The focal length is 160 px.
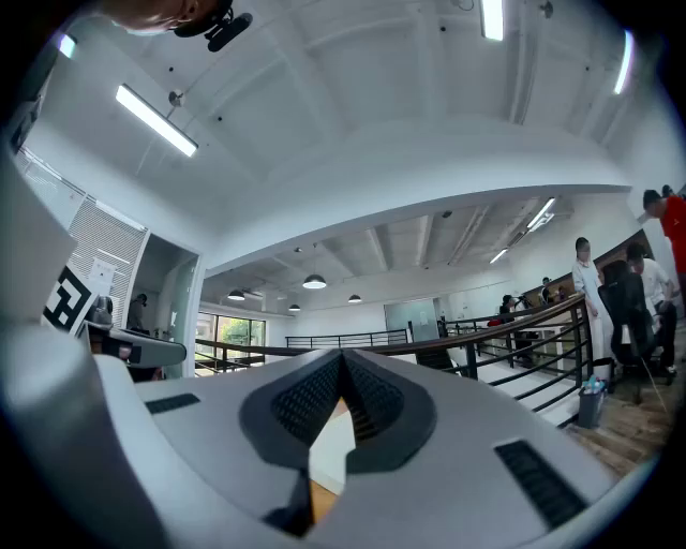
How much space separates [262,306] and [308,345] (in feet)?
9.449

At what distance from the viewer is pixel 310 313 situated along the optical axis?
24.042 feet

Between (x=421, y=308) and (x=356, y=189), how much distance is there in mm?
6446

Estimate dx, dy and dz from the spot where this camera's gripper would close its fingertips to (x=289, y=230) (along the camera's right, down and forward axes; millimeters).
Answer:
(-624, -529, 1699)

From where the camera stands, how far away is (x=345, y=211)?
1.601 m

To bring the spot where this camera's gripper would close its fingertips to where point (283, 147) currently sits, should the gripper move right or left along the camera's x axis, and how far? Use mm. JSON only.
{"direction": "left", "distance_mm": 939}

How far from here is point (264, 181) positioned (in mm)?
2440

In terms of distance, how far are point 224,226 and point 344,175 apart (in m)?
2.315

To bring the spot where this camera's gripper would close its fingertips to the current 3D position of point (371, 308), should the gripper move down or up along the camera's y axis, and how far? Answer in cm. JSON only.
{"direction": "down", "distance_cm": 159.6}

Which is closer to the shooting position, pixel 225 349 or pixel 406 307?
pixel 225 349

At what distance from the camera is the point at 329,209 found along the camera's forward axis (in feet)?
5.551

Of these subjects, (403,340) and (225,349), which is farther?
(403,340)

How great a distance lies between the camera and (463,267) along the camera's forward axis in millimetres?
5998

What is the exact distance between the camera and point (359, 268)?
635.8 centimetres

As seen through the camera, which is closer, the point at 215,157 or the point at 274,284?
the point at 215,157

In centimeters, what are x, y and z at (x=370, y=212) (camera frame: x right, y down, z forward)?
(25.8, -55.9, 149.6)

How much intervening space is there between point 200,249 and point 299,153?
2.315 meters

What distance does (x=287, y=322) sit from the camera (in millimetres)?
7379

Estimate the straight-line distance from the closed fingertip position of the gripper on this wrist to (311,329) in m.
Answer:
7.621

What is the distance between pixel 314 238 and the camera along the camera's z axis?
5.881 feet

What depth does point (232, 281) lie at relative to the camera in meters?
5.112

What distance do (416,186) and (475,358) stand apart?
1.584m

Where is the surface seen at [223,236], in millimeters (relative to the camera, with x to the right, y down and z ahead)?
(-2095, -595, 2395)

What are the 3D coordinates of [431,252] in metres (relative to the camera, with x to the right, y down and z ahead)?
(3.225, -0.662, 5.463)

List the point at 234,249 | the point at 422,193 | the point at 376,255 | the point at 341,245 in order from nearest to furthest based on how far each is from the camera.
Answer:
the point at 422,193 < the point at 234,249 < the point at 341,245 < the point at 376,255

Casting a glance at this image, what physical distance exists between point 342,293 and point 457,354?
16.568 feet

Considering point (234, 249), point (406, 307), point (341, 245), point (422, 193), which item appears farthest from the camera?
point (406, 307)
